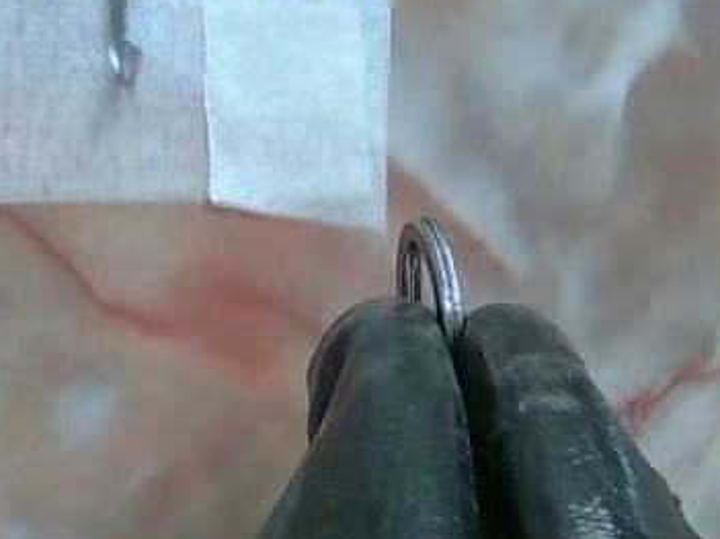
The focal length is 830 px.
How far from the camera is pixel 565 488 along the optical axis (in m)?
0.061

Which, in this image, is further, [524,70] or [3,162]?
[524,70]

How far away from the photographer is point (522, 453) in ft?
0.214

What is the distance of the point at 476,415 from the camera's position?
74 millimetres

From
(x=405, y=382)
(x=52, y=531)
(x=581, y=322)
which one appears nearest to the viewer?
(x=405, y=382)

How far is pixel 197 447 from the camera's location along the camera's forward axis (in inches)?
6.13

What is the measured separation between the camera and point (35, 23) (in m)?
0.123

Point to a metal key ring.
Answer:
(433,261)

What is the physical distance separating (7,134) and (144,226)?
25 millimetres

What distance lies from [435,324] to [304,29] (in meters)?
0.069

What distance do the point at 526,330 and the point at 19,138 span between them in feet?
0.277

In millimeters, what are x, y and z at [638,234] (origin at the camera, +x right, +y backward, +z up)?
(62, -183, 8)

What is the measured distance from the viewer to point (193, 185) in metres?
0.138

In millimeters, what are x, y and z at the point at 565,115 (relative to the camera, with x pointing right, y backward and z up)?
(41, -165, 31)

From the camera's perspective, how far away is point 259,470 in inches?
6.40

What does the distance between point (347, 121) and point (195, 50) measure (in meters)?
0.029

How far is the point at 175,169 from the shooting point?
0.446 ft
